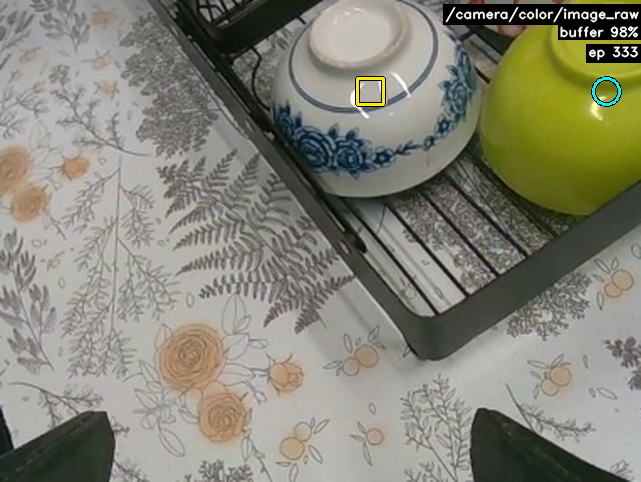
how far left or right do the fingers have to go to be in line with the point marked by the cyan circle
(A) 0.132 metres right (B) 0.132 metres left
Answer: (A) 0.132 metres right
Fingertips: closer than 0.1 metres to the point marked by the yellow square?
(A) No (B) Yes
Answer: (A) No
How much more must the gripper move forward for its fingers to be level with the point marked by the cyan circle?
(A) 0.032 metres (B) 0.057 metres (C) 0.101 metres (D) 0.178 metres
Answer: (D) 0.178 metres
